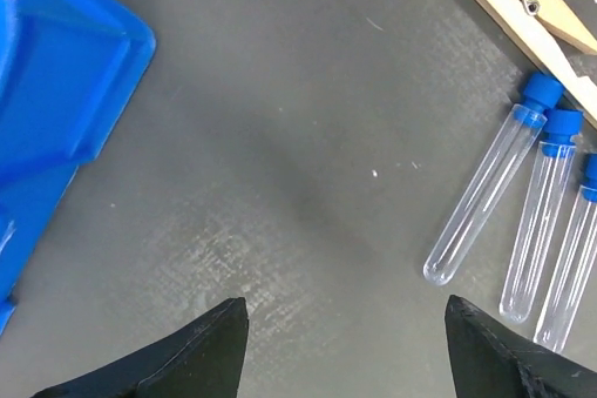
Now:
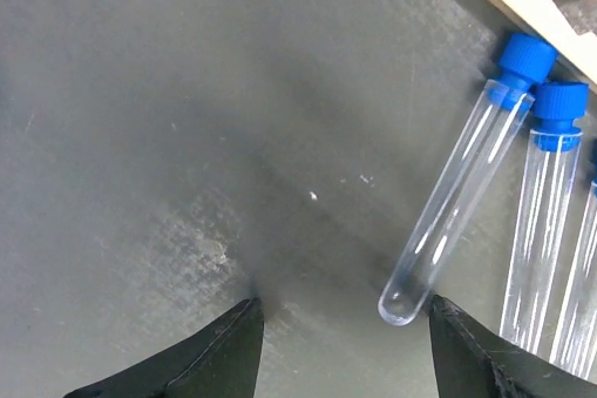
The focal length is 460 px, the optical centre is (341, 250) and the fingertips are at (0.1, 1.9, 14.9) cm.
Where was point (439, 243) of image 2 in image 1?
[470, 222]
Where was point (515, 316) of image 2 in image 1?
[513, 285]
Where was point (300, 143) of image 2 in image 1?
[370, 133]
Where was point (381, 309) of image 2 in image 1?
[425, 269]
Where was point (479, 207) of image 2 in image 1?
[501, 197]
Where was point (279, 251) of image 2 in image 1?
[343, 214]
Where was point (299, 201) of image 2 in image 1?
[363, 177]
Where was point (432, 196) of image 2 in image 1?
[469, 187]
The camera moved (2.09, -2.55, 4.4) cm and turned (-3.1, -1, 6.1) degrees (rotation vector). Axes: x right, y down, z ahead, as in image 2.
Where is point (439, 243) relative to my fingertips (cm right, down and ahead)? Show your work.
Same point in image 1: (470, 222)
Lens distortion: small
Without the rotation = (470, 222) rotated by (3.1, 1, -6.1) degrees = (474, 183)
Shift in y = 183 - 243 = -60 px
Pixels from centre = 183 - 250 = -67 px
Depth = (focal length * move down - pixels from centre * move ahead) / shift = (460 * (-2.55) - (-67) * 4.4) / (-60) = (-1173 - (-294.8)) / (-60) = -878.2 / (-60) = 14.6 cm
Right of the camera = (x - centre x) * depth / focal length = (439 - 341) * 14.6 / 460 = 3.1 cm
Down from the camera = (y - centre y) * depth / focal length = (243 - 250) * 14.6 / 460 = -0.2 cm
Offset = (right, down, depth) - fingertips = (3.1, -0.2, 14.6) - (0.1, 1.9, 14.9) = (3.0, -2.1, -0.3) cm
If I closed now, would that point be between the fingertips? maybe
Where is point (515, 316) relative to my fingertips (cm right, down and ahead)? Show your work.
Same point in image 1: (513, 285)
Lens distortion: small
Without the rotation = (513, 285) rotated by (3.1, 1, -6.1) degrees = (523, 241)
Shift in y = 241 - 316 = -75 px
Pixels from centre = 241 - 250 = -9 px
Depth = (focal length * move down - pixels from centre * move ahead) / shift = (460 * (-2.55) - (-9) * 4.4) / (-75) = (-1173 - (-39.6)) / (-75) = -1133.4 / (-75) = 15.1 cm
Right of the camera = (x - centre x) * depth / focal length = (515 - 341) * 15.1 / 460 = 5.7 cm
Down from the camera = (y - centre y) * depth / focal length = (316 - 250) * 15.1 / 460 = 2.2 cm
Offset = (right, down, depth) - fingertips = (5.7, 2.2, 15.1) - (0.1, 1.9, 14.9) = (5.6, 0.3, 0.2) cm
If I closed now, would that point be between the fingertips? no
